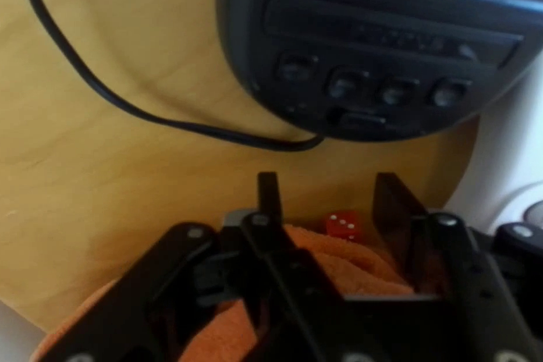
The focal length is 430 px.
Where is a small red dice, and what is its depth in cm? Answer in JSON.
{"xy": [342, 220], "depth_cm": 21.0}
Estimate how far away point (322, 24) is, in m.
0.112
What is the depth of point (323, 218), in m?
0.213
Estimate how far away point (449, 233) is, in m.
0.118
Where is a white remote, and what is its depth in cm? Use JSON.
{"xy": [538, 179], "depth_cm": 15.2}
